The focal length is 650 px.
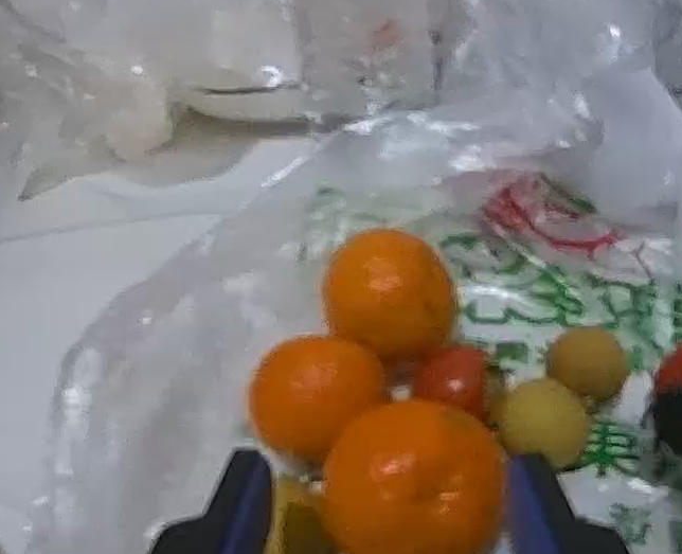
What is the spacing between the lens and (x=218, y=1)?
11.65 inches

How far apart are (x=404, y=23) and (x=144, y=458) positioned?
0.673 ft

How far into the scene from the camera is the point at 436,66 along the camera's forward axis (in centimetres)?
28.0

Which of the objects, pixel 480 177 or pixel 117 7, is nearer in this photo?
pixel 480 177

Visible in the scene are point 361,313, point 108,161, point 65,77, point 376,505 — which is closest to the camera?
point 376,505

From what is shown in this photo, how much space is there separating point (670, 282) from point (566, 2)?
0.367ft

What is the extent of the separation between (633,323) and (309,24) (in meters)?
0.178

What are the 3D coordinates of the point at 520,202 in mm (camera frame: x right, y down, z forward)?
(64, -27, 226)

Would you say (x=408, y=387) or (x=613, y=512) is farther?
(x=408, y=387)

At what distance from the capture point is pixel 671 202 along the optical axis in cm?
21.0

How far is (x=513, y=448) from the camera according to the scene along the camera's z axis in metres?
0.164

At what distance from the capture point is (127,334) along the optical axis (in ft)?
0.549

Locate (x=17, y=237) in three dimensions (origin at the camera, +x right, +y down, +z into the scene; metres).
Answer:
(-0.182, -0.024, 0.334)

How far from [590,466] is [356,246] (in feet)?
0.313

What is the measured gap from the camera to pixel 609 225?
220 millimetres

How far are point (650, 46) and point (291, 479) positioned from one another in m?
0.205

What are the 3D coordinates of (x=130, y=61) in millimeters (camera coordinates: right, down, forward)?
(-110, -112, 312)

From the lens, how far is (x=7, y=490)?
192mm

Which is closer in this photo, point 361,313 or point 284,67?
point 361,313

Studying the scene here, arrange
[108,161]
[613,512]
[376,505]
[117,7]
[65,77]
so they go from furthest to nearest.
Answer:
[108,161] → [65,77] → [117,7] → [613,512] → [376,505]

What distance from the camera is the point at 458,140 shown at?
0.716 ft

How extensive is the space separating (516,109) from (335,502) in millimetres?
143

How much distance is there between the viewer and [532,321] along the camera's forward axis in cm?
22.0
